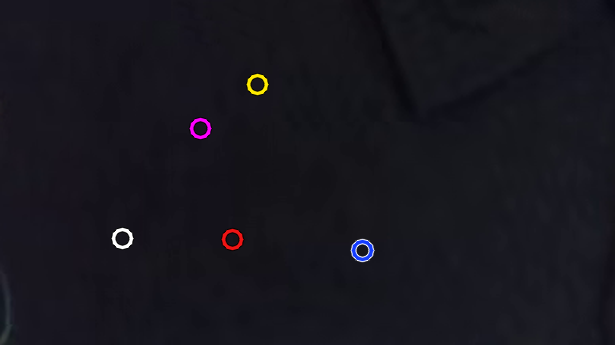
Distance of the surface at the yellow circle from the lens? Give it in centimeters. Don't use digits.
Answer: Twenty-one centimetres
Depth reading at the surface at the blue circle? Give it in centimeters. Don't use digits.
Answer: Twenty-one centimetres
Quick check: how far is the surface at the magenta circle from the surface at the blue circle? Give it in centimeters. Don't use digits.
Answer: Eight centimetres
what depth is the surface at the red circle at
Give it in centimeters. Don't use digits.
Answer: Twenty-two centimetres
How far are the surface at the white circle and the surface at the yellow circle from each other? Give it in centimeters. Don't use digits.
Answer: Nine centimetres
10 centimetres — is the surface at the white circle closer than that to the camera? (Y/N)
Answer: N
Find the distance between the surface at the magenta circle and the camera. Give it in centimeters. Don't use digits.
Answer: Twenty-one centimetres
